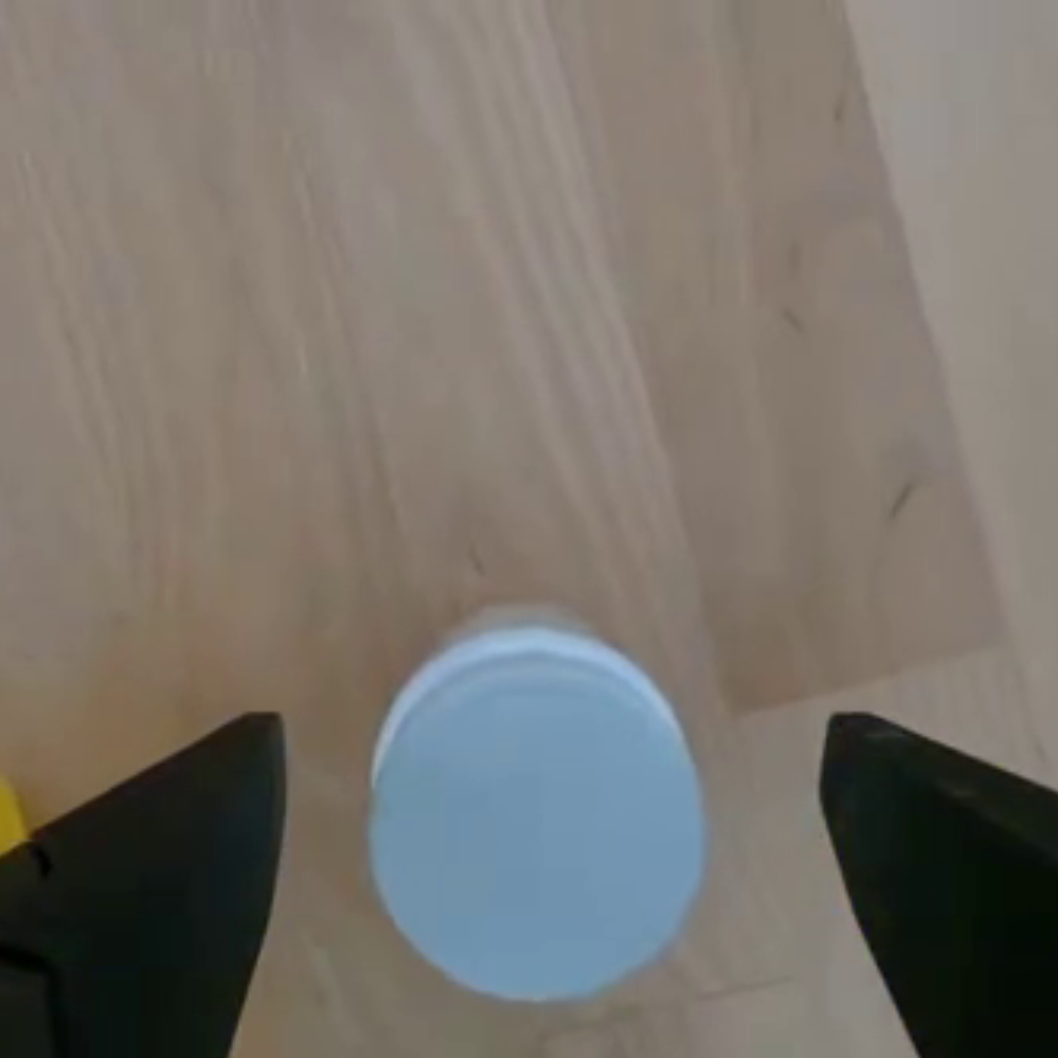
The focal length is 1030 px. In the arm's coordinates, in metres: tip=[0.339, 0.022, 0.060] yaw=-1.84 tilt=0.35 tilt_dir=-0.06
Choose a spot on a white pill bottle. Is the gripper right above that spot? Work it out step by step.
White pill bottle: pixel (538, 808)
Spot straight below the gripper: (548, 739)
Error right in the picture ≈ -0.001 m
Error up in the picture ≈ -0.008 m
Picture right, in the arm's axes = (cos(yaw), sin(yaw)) = (cos(-1.84), sin(-1.84)) = (-0.266, -0.964)
Picture up, in the arm's axes = (-sin(yaw), cos(yaw)) = (0.964, -0.266)
Move = error right · picture right + error up · picture up = -0.001 · (-0.266, -0.964) + (-0.008) · (0.964, -0.266) = (-0.007, 0.003) m
New position = tip + move = (0.339, 0.022) + (-0.007, 0.003) = (0.332, 0.025) m
Length of the move = √((-0.007)² + 0.003²) = 0.008 m
Lined up (within 0.02 m)? 0.008 < 0.02, so yes
